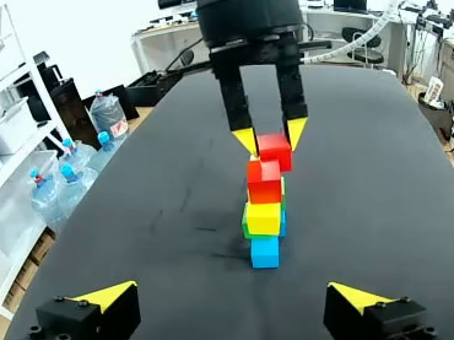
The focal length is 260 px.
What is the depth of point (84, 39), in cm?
187.2
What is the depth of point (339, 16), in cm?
219.4
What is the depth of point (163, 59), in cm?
297.3
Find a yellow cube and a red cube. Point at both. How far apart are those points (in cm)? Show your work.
Yellow cube: at (263, 216), depth ≈ 24.0 cm
Red cube: at (274, 144), depth ≈ 24.9 cm
Gap in the image plane ≈ 7.1 cm
Depth gap = 24.9 - 24.0 = 0.9 cm
Distance = √(gap in the image plane² + depth gap²) = √(7.1² + 0.9²) = 7.2 cm
